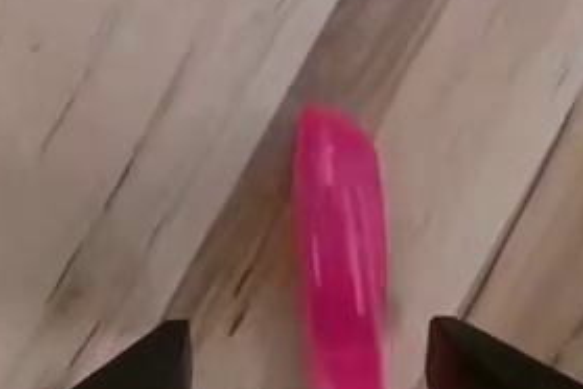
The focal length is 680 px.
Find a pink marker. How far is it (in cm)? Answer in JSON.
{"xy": [341, 364], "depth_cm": 11.2}
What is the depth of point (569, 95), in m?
0.118
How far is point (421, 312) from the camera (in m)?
0.119
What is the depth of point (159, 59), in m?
0.117
